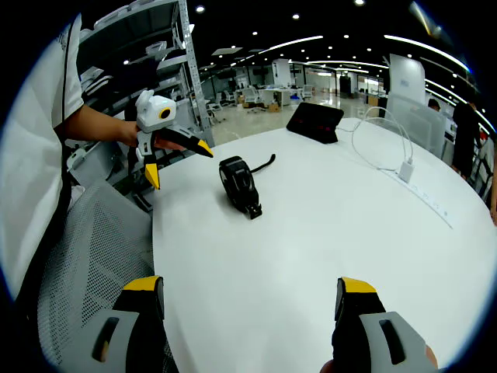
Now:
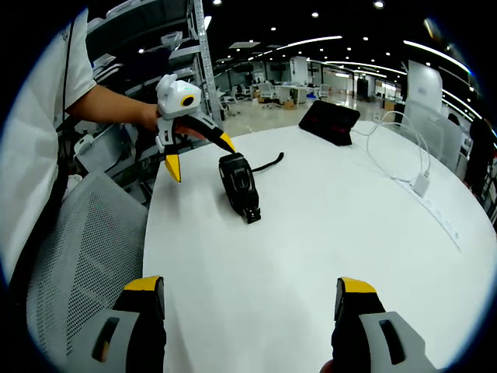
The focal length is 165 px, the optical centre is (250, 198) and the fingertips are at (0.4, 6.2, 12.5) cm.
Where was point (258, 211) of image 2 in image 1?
[259, 207]
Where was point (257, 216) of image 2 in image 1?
[259, 211]
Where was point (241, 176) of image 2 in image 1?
[243, 176]
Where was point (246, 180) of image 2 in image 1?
[247, 180]
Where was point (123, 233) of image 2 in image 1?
[130, 240]
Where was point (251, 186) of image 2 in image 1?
[251, 185]
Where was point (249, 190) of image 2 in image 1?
[250, 189]
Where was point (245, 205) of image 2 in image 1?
[247, 203]
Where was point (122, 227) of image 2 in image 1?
[129, 233]
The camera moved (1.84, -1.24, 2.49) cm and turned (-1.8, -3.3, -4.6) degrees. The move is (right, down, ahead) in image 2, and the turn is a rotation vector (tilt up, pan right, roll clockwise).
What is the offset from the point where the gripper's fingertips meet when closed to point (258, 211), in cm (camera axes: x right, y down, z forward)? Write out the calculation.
Same point in image 1: (259, 207)
Lens distortion: small
Corrected for the turn = (259, 207) rotated by (1.8, 3.3, 4.6) degrees = (268, 203)
Disparity in x = 268 − 258 = 10 px
Pixels from centre = 268 − 250 = 18 px
Depth = (focal length × move right − pixels from centre × move ahead) ÷ disparity = (165 × 1.84 − 18 × 2.49) ÷ 10 = (303.6 − 44.82) ÷ 10 = 258.78 ÷ 10 = 25.9 cm
Right of the camera = (x − centre x) × depth ÷ focal length = (258 − 250) × 25.9 ÷ 165 = 1.3 cm
Down from the camera = (y − centre y) × depth ÷ focal length = (211 − 198) × 25.9 ÷ 165 = 2.0 cm
Offset = (right, down, depth) − fingertips = (1.3, 2.0, 25.9) − (0.4, 6.2, 12.5) = (0.9, -4.2, 13.4) cm
Would closing now pinch that exact spot? no
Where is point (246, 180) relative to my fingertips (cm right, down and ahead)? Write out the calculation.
Same point in image 1: (247, 180)
Lens distortion: small
Corrected for the turn = (247, 180) rotated by (1.8, 3.3, 4.6) degrees = (258, 175)
Disparity in x = 258 − 246 = 12 px
Pixels from centre = 258 − 250 = 8 px
Depth = (focal length × move right − pixels from centre × move ahead) ÷ disparity = (165 × 1.84 − 8 × 2.49) ÷ 12 = (303.6 − 19.92) ÷ 12 = 283.68 ÷ 12 = 23.6 cm
Right of the camera = (x − centre x) × depth ÷ focal length = (246 − 250) × 23.6 ÷ 165 = -0.6 cm
Down from the camera = (y − centre y) × depth ÷ focal length = (180 − 198) × 23.6 ÷ 165 = -2.6 cm
Offset = (right, down, depth) − fingertips = (-0.6, -2.6, 23.6) − (0.4, 6.2, 12.5) = (-1.0, -8.8, 11.1) cm
Would closing now pinch that exact spot? no
